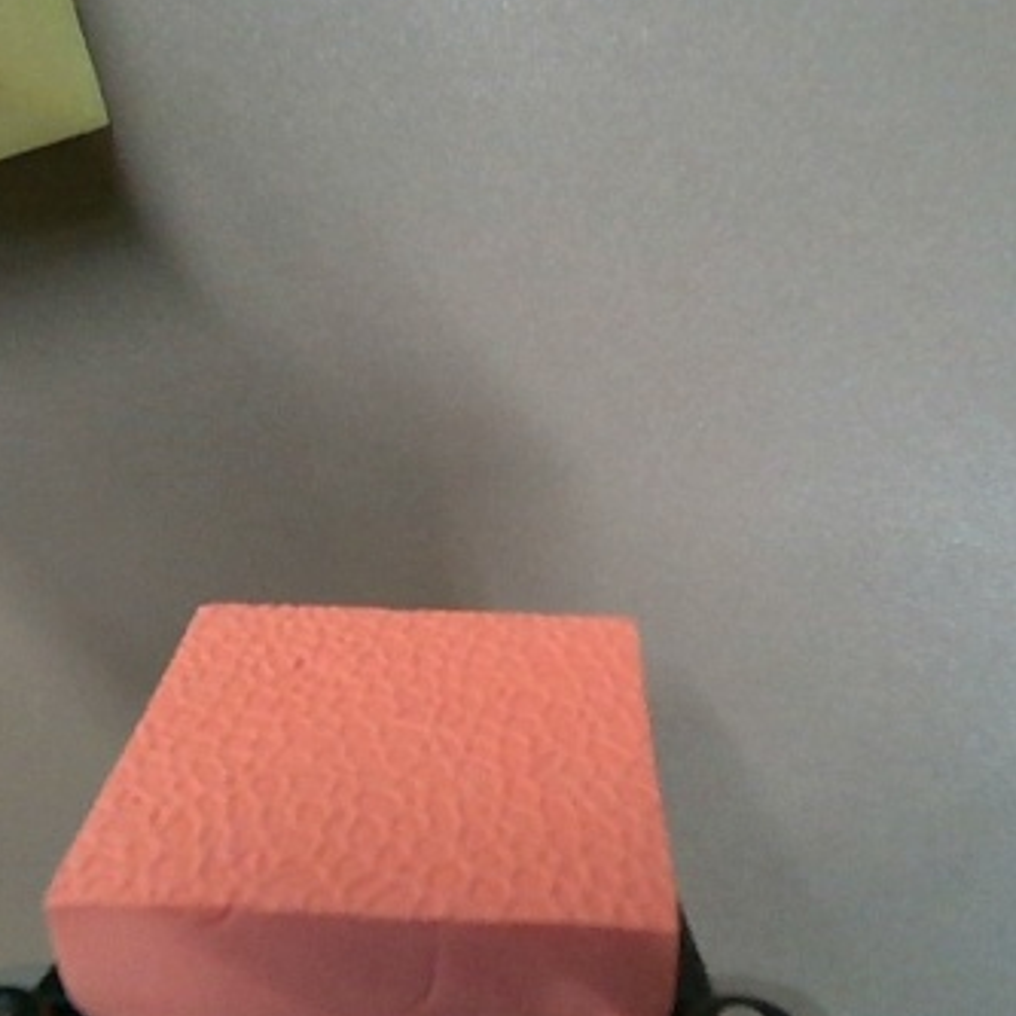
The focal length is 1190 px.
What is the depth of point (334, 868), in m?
0.110
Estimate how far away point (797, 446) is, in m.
0.209
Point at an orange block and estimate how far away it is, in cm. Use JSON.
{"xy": [361, 901], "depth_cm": 10.6}
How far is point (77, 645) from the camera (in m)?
0.231
